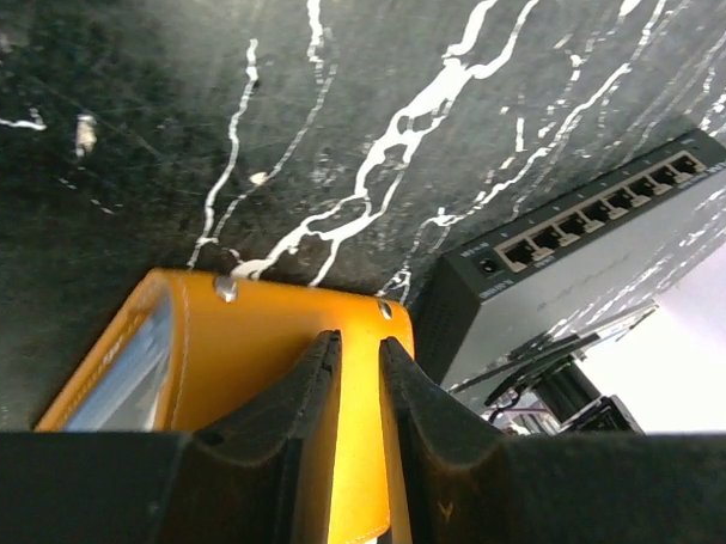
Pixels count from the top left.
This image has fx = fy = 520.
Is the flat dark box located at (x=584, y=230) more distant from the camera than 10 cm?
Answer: yep
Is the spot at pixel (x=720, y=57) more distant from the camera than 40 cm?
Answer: nope
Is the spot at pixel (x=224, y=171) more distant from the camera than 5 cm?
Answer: yep
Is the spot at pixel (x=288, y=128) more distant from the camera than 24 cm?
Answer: nope
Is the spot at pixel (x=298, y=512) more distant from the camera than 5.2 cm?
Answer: yep
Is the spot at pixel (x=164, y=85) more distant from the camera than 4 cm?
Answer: yep
